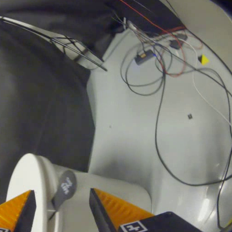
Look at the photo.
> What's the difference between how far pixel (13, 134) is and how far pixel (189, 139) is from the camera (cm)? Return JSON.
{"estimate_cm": 12.7}
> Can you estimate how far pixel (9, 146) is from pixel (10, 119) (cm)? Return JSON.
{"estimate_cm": 11.6}
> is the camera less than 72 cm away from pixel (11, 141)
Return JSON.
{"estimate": true}
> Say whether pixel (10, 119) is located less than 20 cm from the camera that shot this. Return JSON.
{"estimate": false}
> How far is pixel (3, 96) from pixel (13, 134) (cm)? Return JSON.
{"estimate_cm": 17.2}
